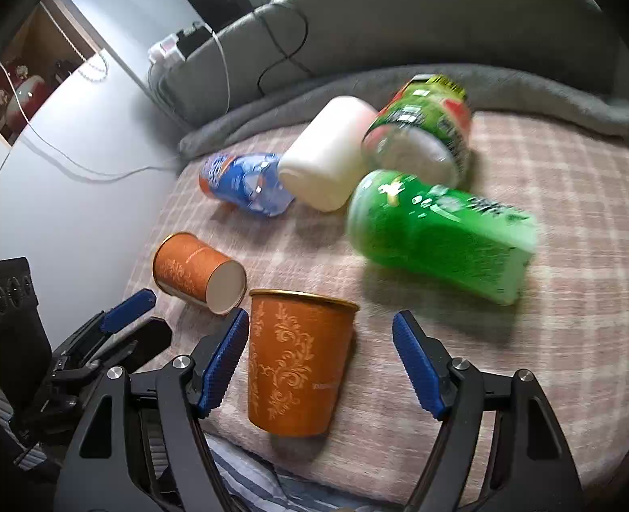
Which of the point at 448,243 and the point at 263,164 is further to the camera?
the point at 263,164

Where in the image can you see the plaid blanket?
(558,276)

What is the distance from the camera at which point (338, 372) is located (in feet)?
0.455

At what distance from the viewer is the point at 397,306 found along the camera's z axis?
0.565ft

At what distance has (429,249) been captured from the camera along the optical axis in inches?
5.17

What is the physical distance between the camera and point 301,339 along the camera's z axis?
0.419 feet

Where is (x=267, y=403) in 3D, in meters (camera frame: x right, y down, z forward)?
(-0.027, 0.085, 0.122)

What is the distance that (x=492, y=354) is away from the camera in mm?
124

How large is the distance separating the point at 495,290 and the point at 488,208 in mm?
47

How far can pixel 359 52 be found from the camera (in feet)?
0.816

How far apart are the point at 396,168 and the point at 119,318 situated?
259 mm

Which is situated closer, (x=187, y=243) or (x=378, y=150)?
(x=378, y=150)

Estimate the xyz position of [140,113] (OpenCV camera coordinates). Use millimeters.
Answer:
(-412, -331, 402)

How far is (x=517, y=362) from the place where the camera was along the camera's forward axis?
0.112m

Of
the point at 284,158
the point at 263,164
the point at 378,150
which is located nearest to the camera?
the point at 378,150

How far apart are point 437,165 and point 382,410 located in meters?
0.173

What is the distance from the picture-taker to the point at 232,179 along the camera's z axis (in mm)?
242

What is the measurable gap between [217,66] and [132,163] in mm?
293
